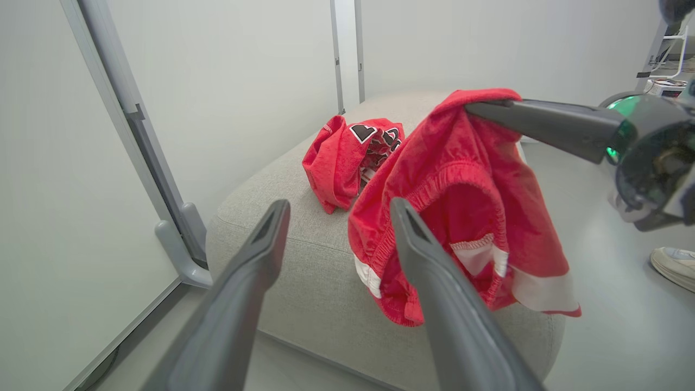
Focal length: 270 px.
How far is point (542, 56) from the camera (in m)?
1.029
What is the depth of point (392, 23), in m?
1.202
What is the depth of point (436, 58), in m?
1.196
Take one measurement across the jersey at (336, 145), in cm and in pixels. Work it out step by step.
Actual size ≈ 9.7 cm
Edges: (319, 131), (368, 171)
Size in the image = sqrt((368 - 319)^2 + (171 - 131)^2) = 63 px
